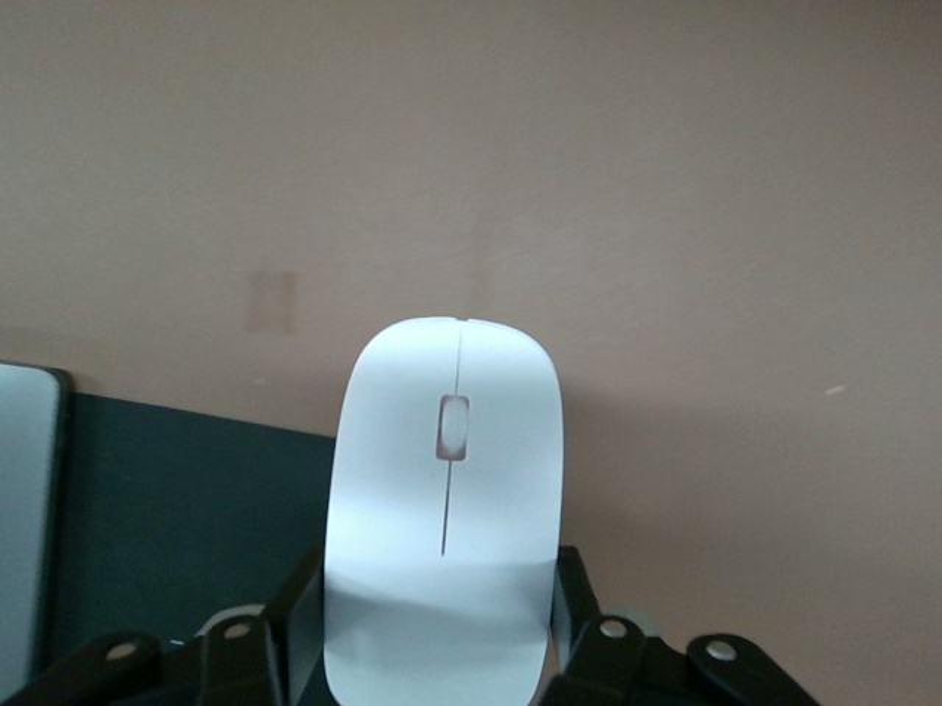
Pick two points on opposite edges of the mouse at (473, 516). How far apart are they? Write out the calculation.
True span: about 5.7 cm
Opposite edges: (329, 506), (558, 522)
Apparent span = sqrt((558 - 329)^2 + (522 - 506)^2) = 230 px
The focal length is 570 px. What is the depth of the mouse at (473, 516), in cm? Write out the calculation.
Distance = focal length * true span / apparent span = 570 * 5.7 / 230 = 14.1 cm
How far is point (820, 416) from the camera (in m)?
0.260
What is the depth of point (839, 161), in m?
0.254
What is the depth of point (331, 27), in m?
0.260
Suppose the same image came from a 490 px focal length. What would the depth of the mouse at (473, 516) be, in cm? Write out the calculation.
Distance = focal length * true span / apparent span = 490 * 5.7 / 230 = 12.1 cm
